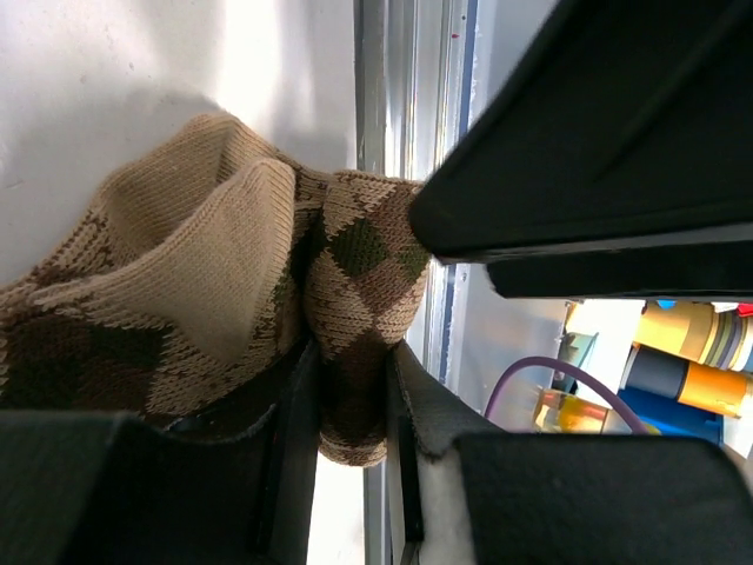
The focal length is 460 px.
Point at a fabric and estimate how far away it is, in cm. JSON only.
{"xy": [168, 299], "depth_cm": 8.0}
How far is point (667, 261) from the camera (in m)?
0.121
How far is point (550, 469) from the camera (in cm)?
3.2
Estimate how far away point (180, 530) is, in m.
0.049
